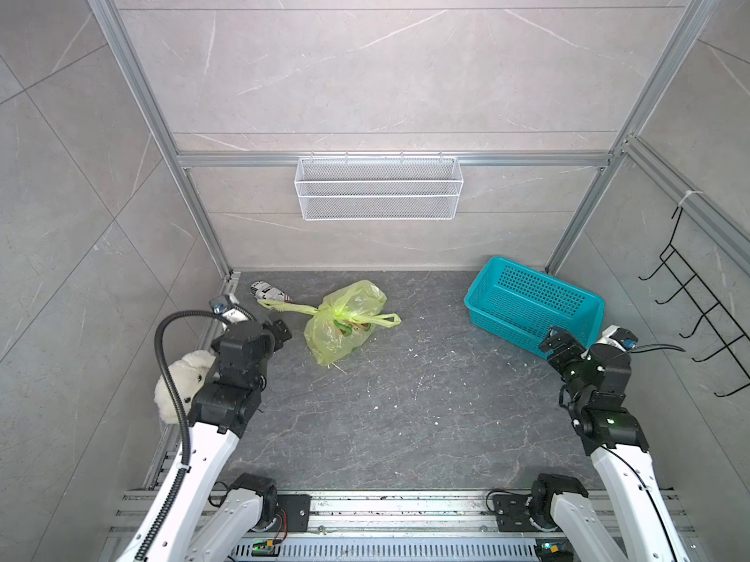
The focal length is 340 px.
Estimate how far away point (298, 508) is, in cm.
75.9
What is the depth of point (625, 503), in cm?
46.3
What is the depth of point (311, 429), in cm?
87.5
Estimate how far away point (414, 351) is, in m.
1.018
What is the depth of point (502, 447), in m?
0.847
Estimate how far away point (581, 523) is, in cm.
57.4
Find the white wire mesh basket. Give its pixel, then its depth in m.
(418, 192), 0.901 m
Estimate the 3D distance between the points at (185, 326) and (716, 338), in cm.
129.3
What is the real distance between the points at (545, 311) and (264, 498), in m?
0.966
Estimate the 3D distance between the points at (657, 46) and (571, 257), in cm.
60.1
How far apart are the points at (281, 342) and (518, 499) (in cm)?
63.3
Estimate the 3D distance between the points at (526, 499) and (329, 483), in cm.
44.6
